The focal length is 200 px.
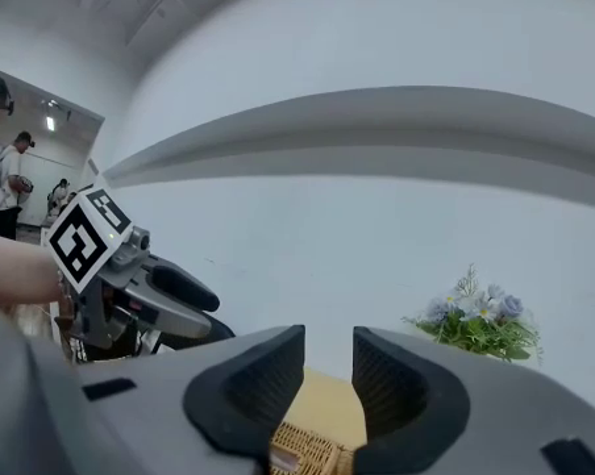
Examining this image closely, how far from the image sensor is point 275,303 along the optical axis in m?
0.616

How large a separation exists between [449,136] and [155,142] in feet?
4.305

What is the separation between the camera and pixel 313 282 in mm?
558

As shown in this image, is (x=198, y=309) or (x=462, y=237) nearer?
(x=198, y=309)

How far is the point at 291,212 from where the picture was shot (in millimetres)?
625

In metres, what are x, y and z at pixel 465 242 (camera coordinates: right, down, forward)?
(0.395, 0.014, 0.370)

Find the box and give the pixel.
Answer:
[307,473]

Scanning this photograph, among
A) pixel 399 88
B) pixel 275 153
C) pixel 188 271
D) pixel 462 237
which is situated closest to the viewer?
pixel 399 88

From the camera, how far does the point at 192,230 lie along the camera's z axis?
889 mm

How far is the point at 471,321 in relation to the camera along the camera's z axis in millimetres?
213

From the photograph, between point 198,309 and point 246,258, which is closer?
point 198,309

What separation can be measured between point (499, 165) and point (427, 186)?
212 millimetres

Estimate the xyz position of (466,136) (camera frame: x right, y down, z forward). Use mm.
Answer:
(442, -278, 379)

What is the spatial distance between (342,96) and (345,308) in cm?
54.8

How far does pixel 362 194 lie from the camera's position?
1.691 feet

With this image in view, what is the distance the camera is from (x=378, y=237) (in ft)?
1.578

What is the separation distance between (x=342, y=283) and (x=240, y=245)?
39.8cm

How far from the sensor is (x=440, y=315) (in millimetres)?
278
